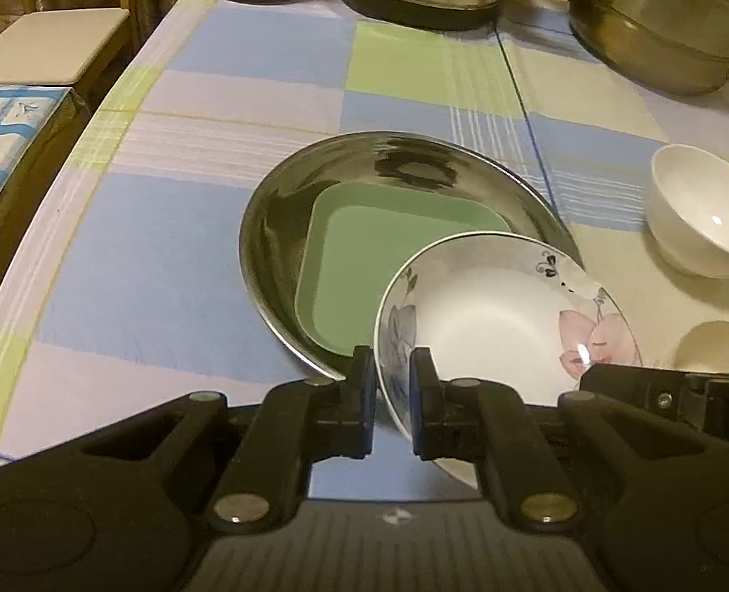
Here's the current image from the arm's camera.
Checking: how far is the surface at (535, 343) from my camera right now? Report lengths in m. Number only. 0.192
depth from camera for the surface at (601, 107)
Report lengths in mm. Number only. 493
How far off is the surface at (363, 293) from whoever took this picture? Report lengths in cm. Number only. 31.9
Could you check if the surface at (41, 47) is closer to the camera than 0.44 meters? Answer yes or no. no
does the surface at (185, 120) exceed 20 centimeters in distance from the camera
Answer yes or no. yes
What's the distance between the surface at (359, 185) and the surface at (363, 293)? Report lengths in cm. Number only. 8.5
